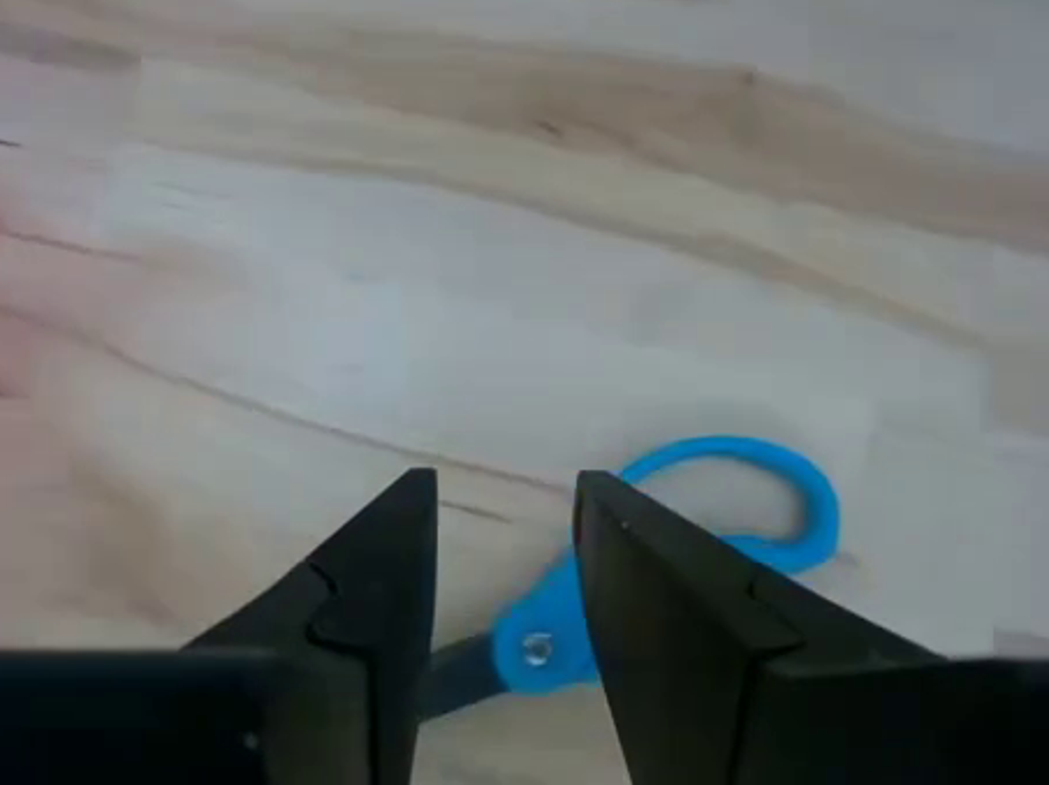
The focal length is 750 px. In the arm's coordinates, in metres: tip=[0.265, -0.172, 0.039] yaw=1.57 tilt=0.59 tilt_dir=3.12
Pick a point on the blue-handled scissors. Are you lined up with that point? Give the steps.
Blue-handled scissors: at (818, 519)
Going straight down, the gripper lands at: (485, 515)
Error right in the picture ~ 0.072 m
Error up in the picture ~ -0.001 m
Picture right, in the arm's axes = (cos(yaw), sin(yaw)) = (cos(1.57), sin(1.57)) = (0.001, 1.000)
Picture up, in the arm's axes = (-sin(yaw), cos(yaw)) = (-1.000, 0.001)
Move = error right * picture right + error up * picture up = 0.072 * (0.001, 1.000) + (-0.001) * (-1.000, 0.001) = (0.001, 0.072) m
Goal = tip + move = (0.265, -0.172) + (0.001, 0.072) = (0.266, -0.100) m
Length of the move = sqrt(0.001**2 + 0.072**2) = 0.072 m
Lined up (within 0.02 m)? 0.072 >= 0.02, so no
